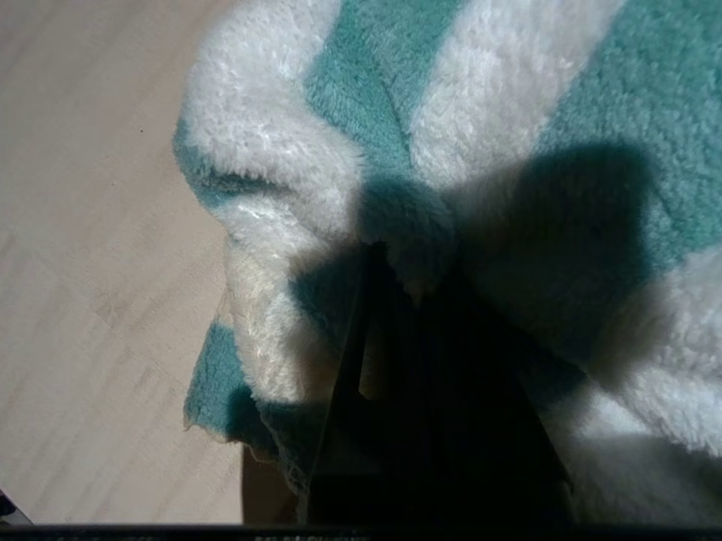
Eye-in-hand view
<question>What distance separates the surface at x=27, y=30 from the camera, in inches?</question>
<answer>About 6.9 inches.</answer>
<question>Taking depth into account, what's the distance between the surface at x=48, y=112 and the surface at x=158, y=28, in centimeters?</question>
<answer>About 5.0 centimeters.</answer>
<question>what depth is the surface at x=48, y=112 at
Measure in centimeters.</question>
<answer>About 17.3 centimeters.</answer>
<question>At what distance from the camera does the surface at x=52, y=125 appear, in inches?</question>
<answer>About 6.8 inches.</answer>
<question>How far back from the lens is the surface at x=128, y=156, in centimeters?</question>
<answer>About 16.6 centimeters.</answer>
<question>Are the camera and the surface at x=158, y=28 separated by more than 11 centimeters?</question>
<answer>Yes.</answer>
